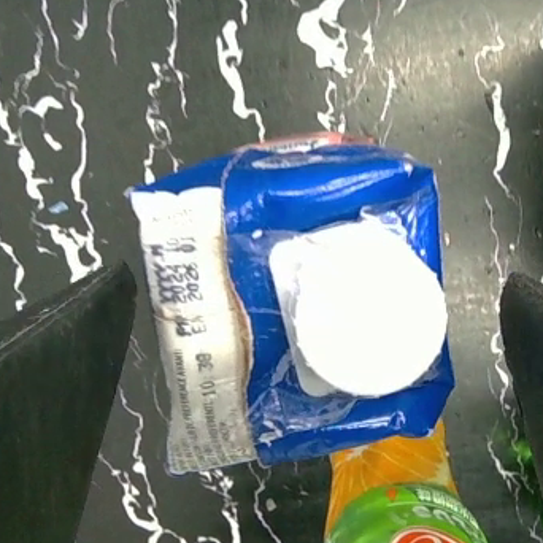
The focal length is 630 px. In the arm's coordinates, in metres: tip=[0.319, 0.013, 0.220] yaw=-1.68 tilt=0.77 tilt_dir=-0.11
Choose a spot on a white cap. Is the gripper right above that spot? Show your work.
White cap: at (361, 305)
Spot straight below the gripper: (312, 278)
Error right in the picture ~ 0.009 m
Error up in the picture ~ 0.004 m
Picture right, in the arm's axes = (cos(yaw), sin(yaw)) = (cos(-1.68), sin(-1.68)) = (-0.109, -0.994)
Picture up, in the arm's axes = (-sin(yaw), cos(yaw)) = (0.994, -0.109)
Move = error right * picture right + error up * picture up = 0.009 * (-0.109, -0.994) + 0.004 * (0.994, -0.109) = (0.003, -0.009) m
Target = tip + move = (0.319, 0.013) + (0.003, -0.009) = (0.322, 0.004) m
Length of the move = sqrt(0.003**2 + (-0.009)**2) = 0.009 m
Lined up (within 0.02 m)? 0.009 < 0.02, so yes
